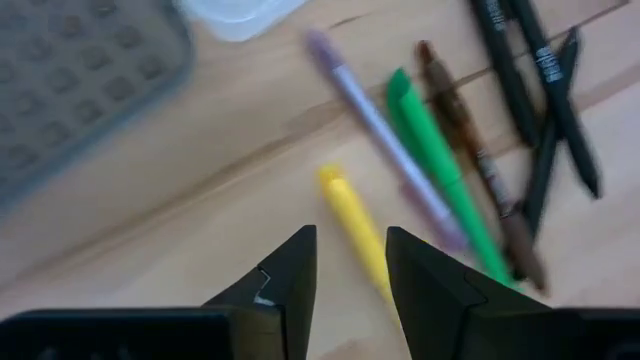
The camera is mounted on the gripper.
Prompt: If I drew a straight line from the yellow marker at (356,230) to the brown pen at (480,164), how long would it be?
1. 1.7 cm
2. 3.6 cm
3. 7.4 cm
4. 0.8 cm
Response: 3

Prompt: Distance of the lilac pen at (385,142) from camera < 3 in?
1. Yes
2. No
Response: 2

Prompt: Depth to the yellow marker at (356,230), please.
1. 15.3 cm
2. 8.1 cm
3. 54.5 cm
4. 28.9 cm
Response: 1

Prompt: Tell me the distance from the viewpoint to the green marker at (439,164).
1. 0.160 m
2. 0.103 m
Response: 1

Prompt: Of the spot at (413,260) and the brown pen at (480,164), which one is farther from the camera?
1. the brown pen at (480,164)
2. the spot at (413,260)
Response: 1

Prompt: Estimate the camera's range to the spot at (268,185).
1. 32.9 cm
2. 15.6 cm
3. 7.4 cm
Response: 2

